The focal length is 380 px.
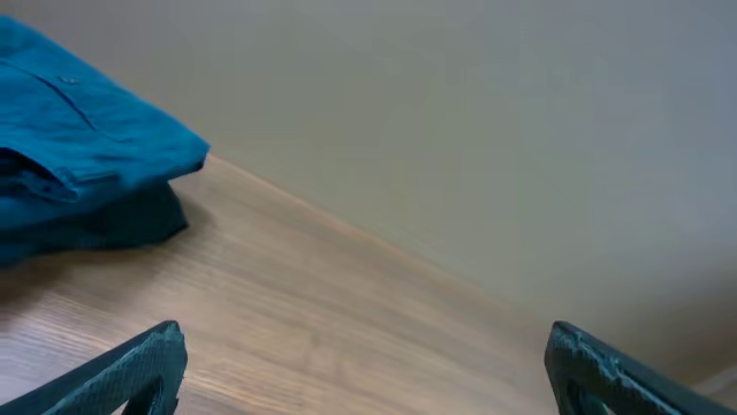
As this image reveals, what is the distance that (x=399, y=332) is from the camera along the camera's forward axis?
0.473m

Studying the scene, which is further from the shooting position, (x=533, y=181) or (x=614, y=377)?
(x=533, y=181)

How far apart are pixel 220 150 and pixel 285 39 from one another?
0.199 m

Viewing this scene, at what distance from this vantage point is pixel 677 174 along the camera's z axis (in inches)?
23.87

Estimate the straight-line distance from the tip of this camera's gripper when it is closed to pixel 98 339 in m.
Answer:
0.277

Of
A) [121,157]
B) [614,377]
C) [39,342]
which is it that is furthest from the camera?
[121,157]

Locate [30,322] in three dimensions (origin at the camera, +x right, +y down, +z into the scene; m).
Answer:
(-0.239, 0.080, 0.261)

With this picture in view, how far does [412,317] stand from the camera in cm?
51.7

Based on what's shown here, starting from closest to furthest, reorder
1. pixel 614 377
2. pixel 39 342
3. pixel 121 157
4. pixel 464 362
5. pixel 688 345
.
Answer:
1. pixel 614 377
2. pixel 39 342
3. pixel 121 157
4. pixel 464 362
5. pixel 688 345

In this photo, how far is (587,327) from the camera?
2.528 feet

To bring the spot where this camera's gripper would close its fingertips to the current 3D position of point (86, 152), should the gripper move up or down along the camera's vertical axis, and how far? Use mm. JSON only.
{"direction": "up", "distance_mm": 76}

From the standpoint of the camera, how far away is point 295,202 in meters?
0.612

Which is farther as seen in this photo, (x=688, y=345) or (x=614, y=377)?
(x=688, y=345)

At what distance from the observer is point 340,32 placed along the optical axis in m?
0.511

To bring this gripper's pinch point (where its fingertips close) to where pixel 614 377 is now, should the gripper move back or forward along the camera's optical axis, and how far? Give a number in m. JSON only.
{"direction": "back", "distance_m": 0.025}

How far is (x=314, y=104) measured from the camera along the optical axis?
556mm

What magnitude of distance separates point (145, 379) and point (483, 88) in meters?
0.555

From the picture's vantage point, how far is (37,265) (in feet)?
0.972

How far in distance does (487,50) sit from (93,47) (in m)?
0.552

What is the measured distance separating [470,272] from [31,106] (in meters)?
0.644

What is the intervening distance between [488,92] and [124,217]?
1.582 feet

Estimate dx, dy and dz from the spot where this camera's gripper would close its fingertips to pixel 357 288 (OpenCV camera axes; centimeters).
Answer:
(-1.6, 7.3, 40.8)

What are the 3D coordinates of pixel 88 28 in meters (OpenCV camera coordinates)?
(-0.387, -0.249, 0.508)

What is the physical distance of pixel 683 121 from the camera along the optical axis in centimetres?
56.3

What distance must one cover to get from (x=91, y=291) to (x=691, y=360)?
1.105 metres

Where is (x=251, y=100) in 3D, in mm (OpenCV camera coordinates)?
(-176, -161, 554)

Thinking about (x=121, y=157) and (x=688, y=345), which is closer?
(x=121, y=157)
